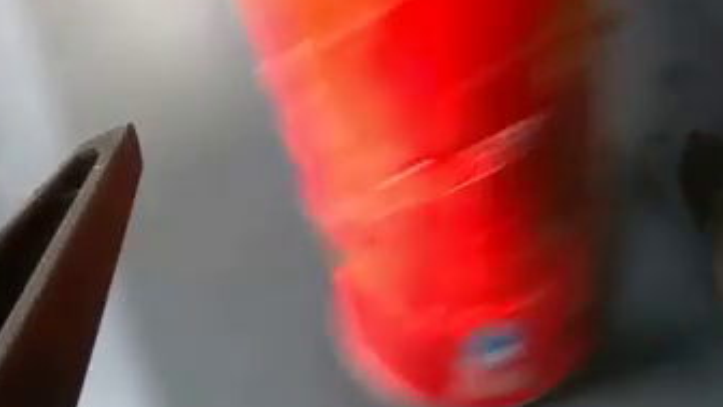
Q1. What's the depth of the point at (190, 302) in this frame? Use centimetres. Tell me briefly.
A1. The distance from the camera to the point at (190, 302) is 21.3 centimetres.

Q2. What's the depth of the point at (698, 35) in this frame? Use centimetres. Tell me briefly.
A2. The distance from the camera to the point at (698, 35) is 15.5 centimetres.

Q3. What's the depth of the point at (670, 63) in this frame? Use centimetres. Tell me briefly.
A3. The distance from the camera to the point at (670, 63) is 16.5 centimetres.

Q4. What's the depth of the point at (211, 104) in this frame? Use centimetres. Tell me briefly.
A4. The distance from the camera to the point at (211, 104) is 26.2 centimetres.

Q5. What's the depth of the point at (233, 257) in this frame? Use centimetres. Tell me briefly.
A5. The distance from the camera to the point at (233, 257) is 22.1 centimetres.

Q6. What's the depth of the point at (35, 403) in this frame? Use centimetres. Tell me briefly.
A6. The distance from the camera to the point at (35, 403) is 8.4 centimetres.

